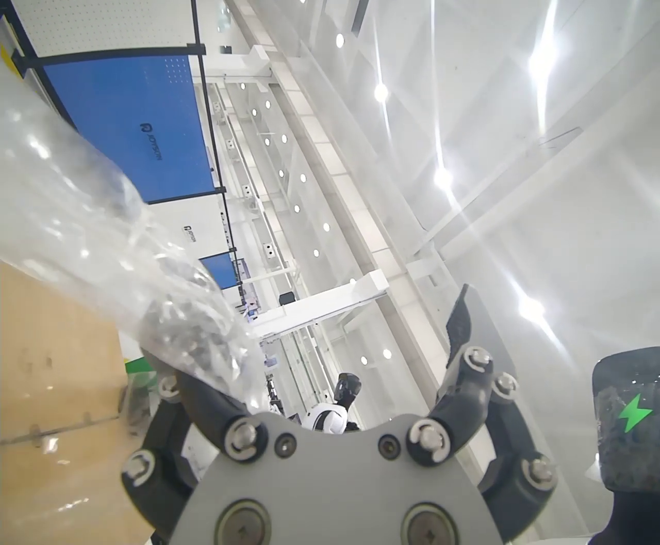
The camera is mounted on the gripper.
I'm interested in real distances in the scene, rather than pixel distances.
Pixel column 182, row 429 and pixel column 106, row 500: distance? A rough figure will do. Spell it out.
twenty-one centimetres
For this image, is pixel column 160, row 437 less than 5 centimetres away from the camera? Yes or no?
no
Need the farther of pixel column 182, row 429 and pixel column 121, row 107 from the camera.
pixel column 121, row 107
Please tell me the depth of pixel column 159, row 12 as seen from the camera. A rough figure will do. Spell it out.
one hundred thirty-six centimetres
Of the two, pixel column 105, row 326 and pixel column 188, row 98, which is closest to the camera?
pixel column 105, row 326
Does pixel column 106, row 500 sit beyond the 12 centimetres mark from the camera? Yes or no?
yes
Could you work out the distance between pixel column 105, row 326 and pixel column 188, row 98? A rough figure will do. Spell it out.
two hundred thirty-four centimetres
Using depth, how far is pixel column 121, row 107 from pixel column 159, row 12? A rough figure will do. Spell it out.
seventy-two centimetres
